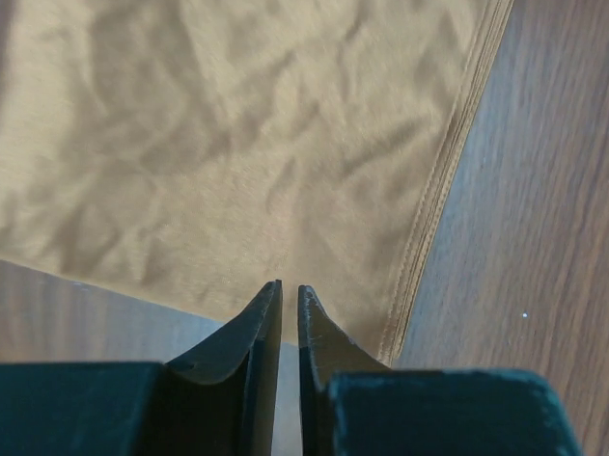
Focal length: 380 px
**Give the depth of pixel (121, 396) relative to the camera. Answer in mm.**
32 mm.

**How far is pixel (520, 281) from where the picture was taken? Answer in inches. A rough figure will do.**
Estimated at 8 in.

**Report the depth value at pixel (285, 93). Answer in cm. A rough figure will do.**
Depth: 20 cm.

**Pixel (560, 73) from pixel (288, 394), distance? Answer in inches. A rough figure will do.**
Approximately 9 in.

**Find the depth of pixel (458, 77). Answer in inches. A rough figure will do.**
I'd estimate 8 in.

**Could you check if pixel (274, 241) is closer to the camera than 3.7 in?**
No

